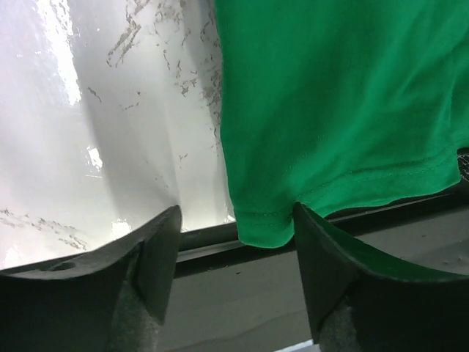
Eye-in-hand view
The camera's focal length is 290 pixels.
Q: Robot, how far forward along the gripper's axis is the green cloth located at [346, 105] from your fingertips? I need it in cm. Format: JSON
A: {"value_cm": 2.5}
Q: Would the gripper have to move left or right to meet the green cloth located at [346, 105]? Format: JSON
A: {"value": "right"}
